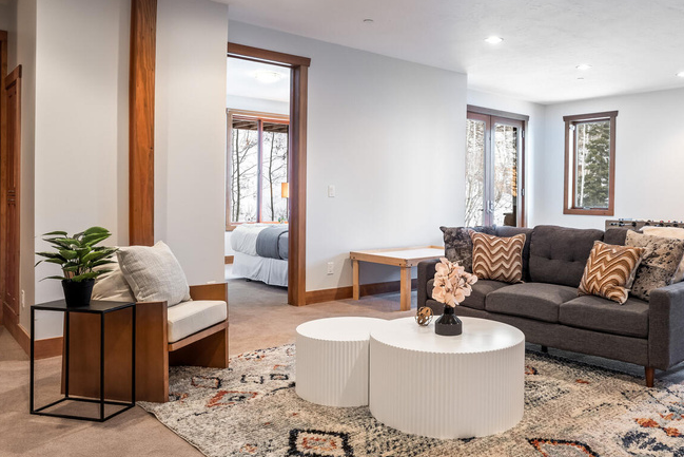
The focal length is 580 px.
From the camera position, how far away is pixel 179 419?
9.65 feet

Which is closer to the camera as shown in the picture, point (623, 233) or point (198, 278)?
point (623, 233)

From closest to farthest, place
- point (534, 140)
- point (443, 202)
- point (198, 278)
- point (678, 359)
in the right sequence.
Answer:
point (678, 359)
point (198, 278)
point (443, 202)
point (534, 140)

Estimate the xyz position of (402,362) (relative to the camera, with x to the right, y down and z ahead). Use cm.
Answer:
(28, 61, 267)

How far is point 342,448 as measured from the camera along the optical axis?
2548mm

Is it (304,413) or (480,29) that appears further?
(480,29)

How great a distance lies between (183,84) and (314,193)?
1.78 m

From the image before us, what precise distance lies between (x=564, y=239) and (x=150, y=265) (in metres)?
2.81

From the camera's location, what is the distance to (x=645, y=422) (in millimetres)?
2729

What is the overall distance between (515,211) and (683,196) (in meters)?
2.42

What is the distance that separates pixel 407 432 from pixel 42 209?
282cm

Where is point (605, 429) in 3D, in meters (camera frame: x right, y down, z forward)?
(1.24, 0.94, 2.67)

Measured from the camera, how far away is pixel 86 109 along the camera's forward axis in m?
4.16

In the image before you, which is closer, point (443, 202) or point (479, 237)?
point (479, 237)

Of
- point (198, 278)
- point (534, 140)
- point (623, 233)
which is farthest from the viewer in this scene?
point (534, 140)

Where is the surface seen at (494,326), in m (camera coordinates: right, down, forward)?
(0.84, 0.53, 3.13)

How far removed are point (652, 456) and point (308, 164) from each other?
13.3 ft

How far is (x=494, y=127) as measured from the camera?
8.65 meters

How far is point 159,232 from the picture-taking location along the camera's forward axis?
14.6ft

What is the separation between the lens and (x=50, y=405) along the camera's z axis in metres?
3.20

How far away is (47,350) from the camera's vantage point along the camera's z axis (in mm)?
4107

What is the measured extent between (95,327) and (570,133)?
7.82 m

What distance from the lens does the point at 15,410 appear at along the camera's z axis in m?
3.17
